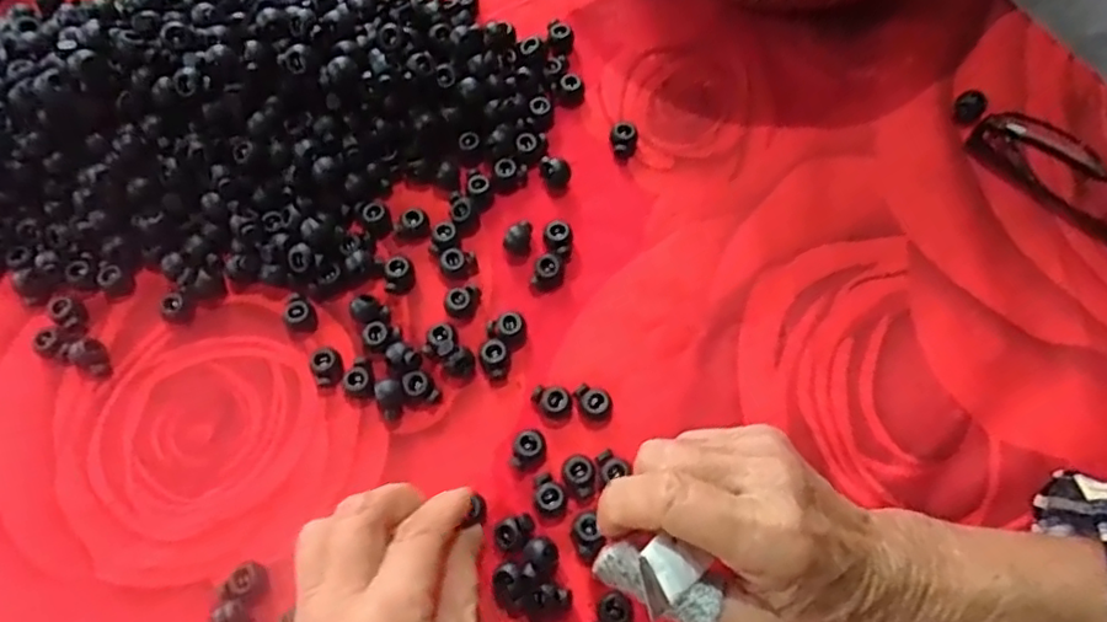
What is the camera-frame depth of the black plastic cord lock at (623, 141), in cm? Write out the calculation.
Edges: (623, 121), (623, 161)
True size parallel to the image plane: about 2.2 cm
Size in the image = 161 - 121 = 40 px
Focal length: about 720 px
Distance = focal length * true size / size in the image = 720 * 2.2 / 40 = 39.6 cm
